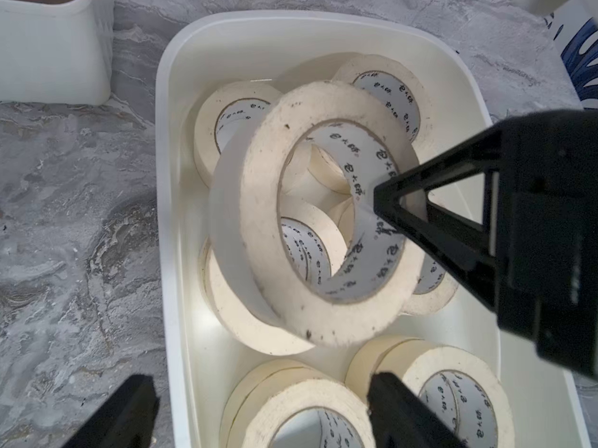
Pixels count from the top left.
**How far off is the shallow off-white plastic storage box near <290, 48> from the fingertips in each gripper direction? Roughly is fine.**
1 inch right, 3 inches up and 12 inches forward in the hand's frame.

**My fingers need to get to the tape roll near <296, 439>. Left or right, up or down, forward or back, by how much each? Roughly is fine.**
Looks like 1 inch right, 8 inches down and 4 inches forward.

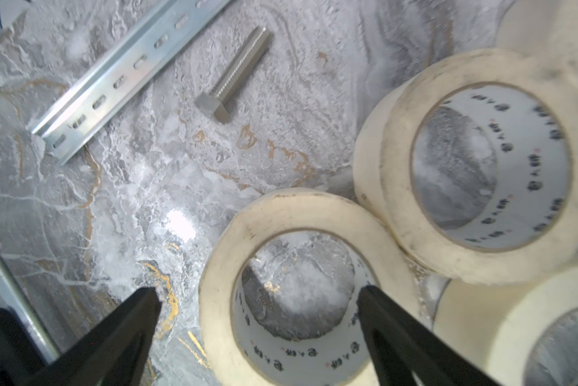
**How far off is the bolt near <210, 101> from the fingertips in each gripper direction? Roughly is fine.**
1 inch left, 3 inches up and 3 inches forward in the hand's frame.

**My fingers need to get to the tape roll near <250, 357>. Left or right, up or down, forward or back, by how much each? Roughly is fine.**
Looks like 0 inches left, 2 inches down and 0 inches forward.

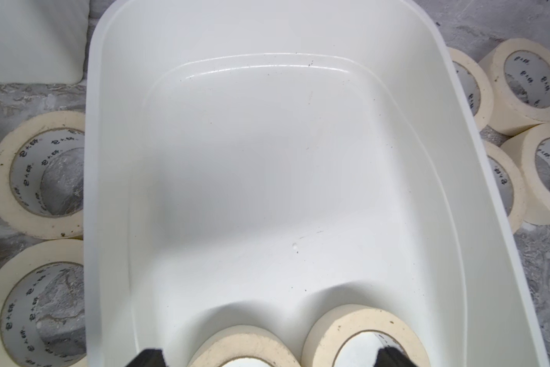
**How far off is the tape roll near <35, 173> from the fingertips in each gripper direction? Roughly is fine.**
9 inches left, 0 inches up and 7 inches forward in the hand's frame.

